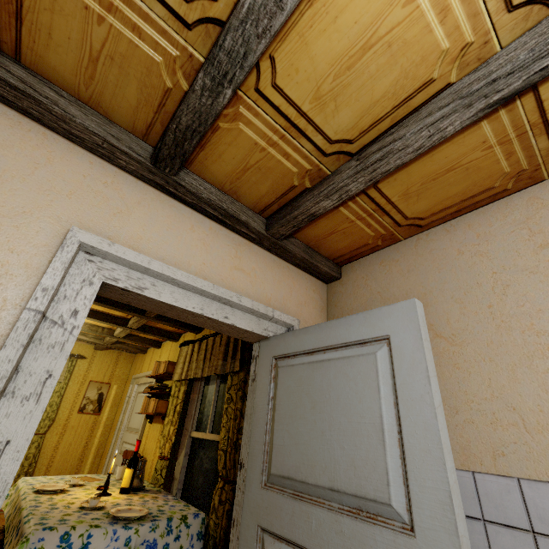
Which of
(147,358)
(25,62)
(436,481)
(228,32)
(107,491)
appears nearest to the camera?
(436,481)

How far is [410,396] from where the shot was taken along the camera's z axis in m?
1.09

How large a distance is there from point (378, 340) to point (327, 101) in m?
1.16

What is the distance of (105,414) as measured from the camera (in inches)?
233

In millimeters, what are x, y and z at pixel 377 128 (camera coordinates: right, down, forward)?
(519, -740, 1390)

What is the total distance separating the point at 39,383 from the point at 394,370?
56.7 inches

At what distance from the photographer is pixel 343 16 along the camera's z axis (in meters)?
1.03

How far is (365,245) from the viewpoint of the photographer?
2236 millimetres

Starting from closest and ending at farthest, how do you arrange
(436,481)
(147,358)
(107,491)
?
(436,481) → (107,491) → (147,358)

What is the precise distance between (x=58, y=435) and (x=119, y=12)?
6.96 metres

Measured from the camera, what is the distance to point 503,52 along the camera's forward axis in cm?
107

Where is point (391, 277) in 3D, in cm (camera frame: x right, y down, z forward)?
(89, 2, 209)

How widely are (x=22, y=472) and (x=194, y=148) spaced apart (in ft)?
21.8

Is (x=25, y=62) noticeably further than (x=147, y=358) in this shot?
No

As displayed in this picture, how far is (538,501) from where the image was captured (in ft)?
3.77

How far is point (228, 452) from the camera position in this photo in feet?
8.25

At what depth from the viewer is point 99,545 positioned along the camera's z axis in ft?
6.12

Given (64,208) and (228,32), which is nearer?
(228,32)

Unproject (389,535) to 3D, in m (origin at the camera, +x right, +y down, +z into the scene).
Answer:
(0.41, 0.92, 0.97)

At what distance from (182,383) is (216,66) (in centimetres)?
365

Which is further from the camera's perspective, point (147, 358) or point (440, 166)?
point (147, 358)

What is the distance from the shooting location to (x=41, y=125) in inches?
55.0

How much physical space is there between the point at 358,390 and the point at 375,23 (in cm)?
151
